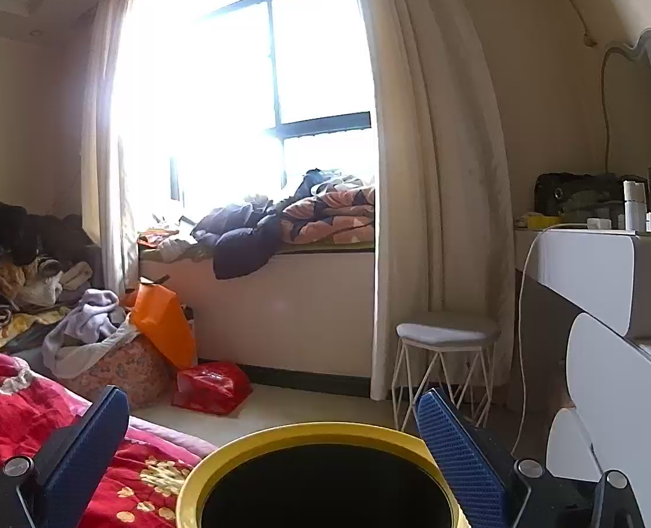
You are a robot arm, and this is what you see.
please estimate depth for pixel [287, 166]
Use feet. Round it.
Pixel [287, 166] sits about 7ft away.
Need to know if pixel [334, 82] is further from the camera than pixel [432, 300]. Return a boolean.
true
Say the depth of pixel [285, 2]. Use feet. Round it.
About 7ft from the camera.
camera to pixel [36, 88] distance pls
Use feet. Round it.
Maybe 6ft.
How far from pixel [334, 82] is pixel [86, 258] (feet)? Round it.
Approximately 6ft.
Estimate how far from the lens pixel [86, 258] is. Use feet. Round it.
Close to 6ft.
